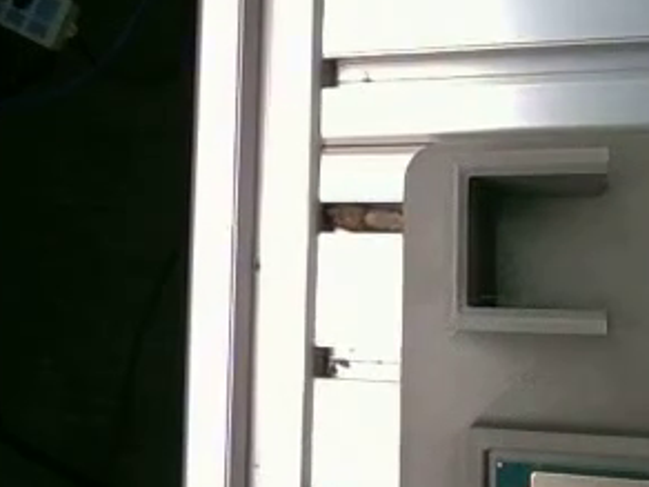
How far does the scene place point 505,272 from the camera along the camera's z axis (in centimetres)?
21.3

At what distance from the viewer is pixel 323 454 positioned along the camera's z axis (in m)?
0.224

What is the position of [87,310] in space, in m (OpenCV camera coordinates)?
(-0.265, 0.075, 0.969)

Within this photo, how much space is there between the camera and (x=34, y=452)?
974 mm

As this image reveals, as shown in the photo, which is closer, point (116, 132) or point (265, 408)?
point (265, 408)

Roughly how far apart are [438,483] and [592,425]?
0.124ft

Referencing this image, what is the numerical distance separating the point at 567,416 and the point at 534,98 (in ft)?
0.251

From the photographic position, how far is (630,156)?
209mm

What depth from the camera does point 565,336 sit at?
0.207 m

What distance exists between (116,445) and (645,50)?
83.5 centimetres

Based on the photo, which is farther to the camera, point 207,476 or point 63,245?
point 63,245

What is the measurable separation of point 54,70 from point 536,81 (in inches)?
34.43

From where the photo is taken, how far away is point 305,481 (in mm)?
222

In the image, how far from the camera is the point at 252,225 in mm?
232

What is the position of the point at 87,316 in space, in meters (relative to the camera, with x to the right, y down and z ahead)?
(-0.265, 0.082, 0.968)

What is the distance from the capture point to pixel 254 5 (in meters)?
0.235

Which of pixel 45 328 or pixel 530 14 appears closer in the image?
pixel 530 14

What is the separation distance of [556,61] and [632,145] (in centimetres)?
2.9

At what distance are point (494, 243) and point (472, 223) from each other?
1.7cm

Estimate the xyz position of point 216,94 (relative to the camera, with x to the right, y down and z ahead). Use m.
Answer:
(-0.029, -0.039, 0.234)

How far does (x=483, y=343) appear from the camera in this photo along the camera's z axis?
0.695ft
